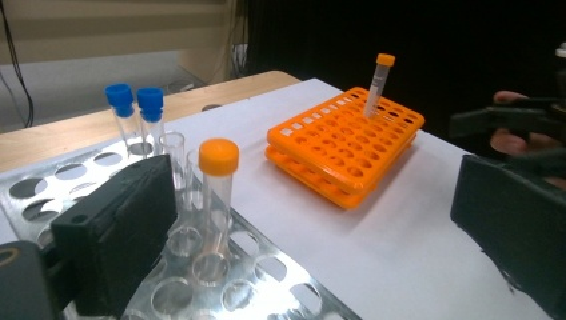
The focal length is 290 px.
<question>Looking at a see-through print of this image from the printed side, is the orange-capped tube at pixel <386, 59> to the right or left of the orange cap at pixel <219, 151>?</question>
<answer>Right.</answer>
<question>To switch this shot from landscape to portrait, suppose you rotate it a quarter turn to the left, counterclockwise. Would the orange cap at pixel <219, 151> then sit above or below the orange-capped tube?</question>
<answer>Below.</answer>
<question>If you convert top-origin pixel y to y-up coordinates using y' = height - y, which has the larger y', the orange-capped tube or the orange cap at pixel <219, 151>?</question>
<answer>The orange-capped tube.</answer>
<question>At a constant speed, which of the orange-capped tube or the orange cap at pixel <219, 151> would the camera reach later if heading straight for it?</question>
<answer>The orange-capped tube.</answer>
